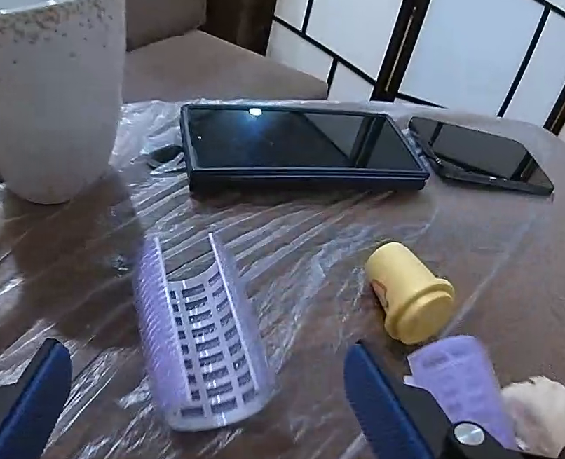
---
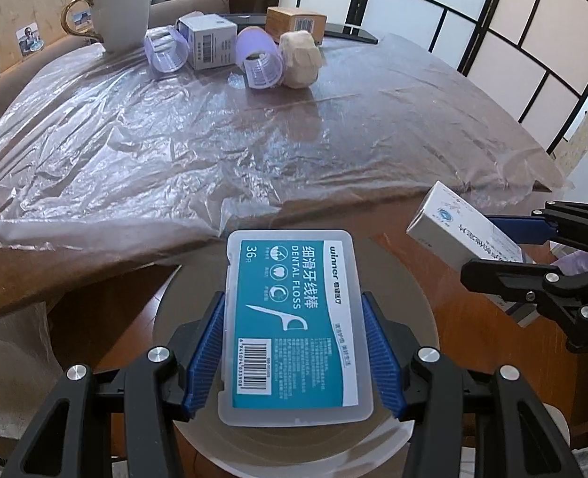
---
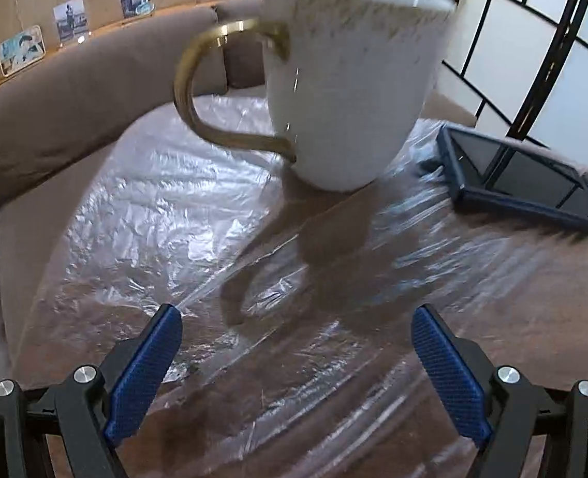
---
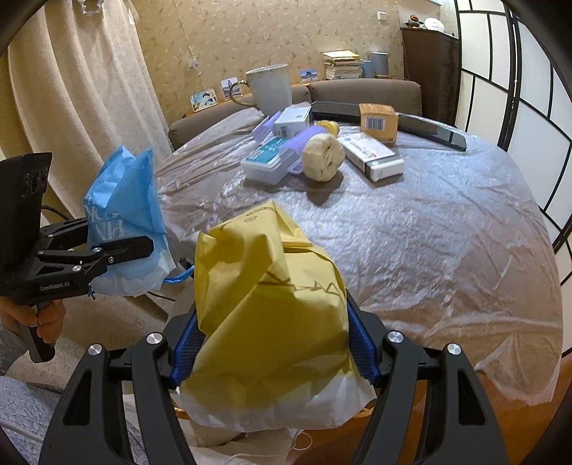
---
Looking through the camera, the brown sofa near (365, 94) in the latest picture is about 118.0 centimeters away.
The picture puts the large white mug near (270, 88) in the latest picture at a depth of 36.3 centimeters.
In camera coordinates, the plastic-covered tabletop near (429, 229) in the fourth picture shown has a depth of 17.2 centimeters.
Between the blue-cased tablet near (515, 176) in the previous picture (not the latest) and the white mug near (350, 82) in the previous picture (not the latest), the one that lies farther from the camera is the blue-cased tablet.
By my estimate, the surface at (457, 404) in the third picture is 7.2 centimeters from the camera.
